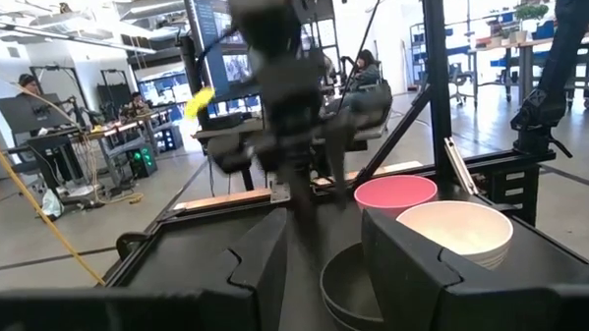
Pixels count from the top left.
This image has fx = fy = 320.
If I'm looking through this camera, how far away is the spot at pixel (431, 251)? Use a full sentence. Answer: The picture puts the spot at pixel (431, 251) at a depth of 0.2 feet.
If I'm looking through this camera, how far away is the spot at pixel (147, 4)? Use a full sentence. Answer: The picture puts the spot at pixel (147, 4) at a depth of 16.9 feet.
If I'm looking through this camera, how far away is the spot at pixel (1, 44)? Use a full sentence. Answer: The picture puts the spot at pixel (1, 44) at a depth of 15.2 feet.
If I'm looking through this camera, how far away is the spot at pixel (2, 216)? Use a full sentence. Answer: The picture puts the spot at pixel (2, 216) at a depth of 14.5 feet.
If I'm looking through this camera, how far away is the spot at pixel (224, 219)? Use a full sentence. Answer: The picture puts the spot at pixel (224, 219) at a depth of 2.6 feet.
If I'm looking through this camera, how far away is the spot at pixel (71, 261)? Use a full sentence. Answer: The picture puts the spot at pixel (71, 261) at a depth of 9.1 feet.
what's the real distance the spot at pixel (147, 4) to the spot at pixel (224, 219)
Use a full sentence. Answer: Going straight from the spot at pixel (147, 4) to the spot at pixel (224, 219) covers 18.3 feet.
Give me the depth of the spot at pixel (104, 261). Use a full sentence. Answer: From the viewpoint of this photo, the spot at pixel (104, 261) is 8.7 feet away.
